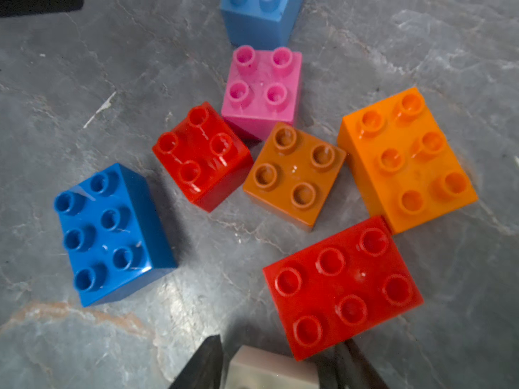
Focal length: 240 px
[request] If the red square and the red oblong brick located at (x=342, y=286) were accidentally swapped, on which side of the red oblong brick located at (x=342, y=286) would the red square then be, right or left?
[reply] right
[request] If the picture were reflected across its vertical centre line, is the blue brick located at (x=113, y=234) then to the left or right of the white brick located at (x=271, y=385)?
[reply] right
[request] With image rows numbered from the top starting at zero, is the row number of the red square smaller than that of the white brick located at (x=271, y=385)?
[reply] yes
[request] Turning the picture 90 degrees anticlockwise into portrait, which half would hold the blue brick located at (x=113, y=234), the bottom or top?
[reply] bottom
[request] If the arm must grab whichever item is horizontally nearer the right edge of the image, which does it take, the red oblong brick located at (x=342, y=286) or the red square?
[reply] the red oblong brick
